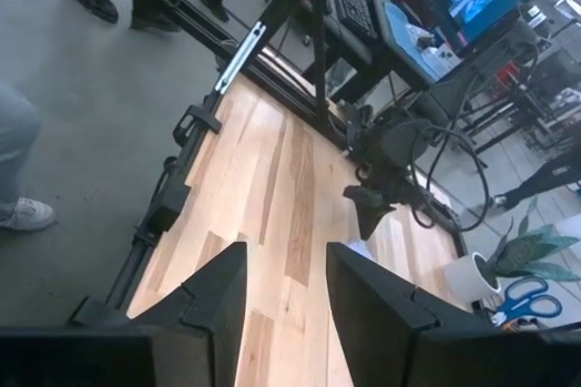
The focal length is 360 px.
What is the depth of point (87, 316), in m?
0.333
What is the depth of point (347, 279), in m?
0.087
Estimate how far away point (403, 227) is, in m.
0.823
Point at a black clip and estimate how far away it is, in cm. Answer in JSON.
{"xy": [201, 114], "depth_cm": 58.7}
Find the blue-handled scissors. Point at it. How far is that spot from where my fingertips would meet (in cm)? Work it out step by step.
Where the fingertips would meet: pixel (287, 253), depth ≈ 10.9 cm
Blue-handled scissors: pixel (521, 306), depth ≈ 62.1 cm
Forward = object depth - fingertip depth = 62.1 - 10.9 = 51.2 cm
Right of the fingertips ≈ 45.8 cm
Down from the fingertips ≈ 18.1 cm
Straight-line distance = √(forward² + right² + down²) = √(51.2² + 45.8² + 18.1²) = 71.0 cm
